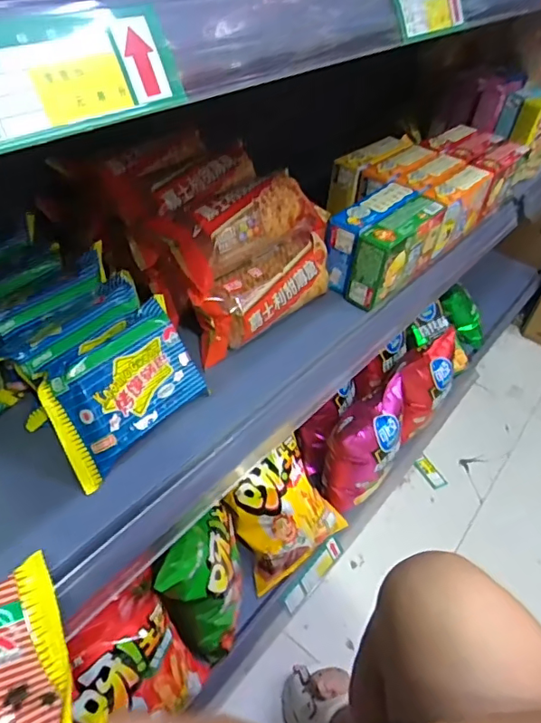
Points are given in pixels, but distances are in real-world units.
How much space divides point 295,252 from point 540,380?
35.56 inches

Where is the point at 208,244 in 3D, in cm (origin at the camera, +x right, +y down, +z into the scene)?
(-5.8, -11.0, 50.1)

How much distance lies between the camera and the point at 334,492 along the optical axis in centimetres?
80.2

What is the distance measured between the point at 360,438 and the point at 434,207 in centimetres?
30.8

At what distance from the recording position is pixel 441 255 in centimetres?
72.7

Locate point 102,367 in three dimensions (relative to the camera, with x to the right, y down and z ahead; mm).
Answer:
(-137, 5, 436)

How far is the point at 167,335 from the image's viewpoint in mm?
482

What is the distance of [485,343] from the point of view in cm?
109.7

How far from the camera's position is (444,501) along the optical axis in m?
1.06

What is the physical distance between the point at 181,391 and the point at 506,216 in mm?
637

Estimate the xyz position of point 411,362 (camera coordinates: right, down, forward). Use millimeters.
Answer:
(219, 2, 833)

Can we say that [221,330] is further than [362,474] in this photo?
No

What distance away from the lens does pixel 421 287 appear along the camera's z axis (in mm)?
725

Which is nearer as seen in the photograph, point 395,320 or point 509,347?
point 395,320

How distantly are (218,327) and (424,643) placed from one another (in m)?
0.33

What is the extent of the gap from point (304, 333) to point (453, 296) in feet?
1.77

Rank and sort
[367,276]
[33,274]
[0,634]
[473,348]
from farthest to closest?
[473,348]
[367,276]
[33,274]
[0,634]

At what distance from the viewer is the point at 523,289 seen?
1.21m

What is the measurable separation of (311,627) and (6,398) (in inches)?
25.48

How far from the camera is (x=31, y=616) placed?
0.29 meters

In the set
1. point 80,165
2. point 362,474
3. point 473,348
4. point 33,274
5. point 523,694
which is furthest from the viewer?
point 473,348

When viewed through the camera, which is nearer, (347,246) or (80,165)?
(80,165)

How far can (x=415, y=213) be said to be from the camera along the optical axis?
2.056 feet
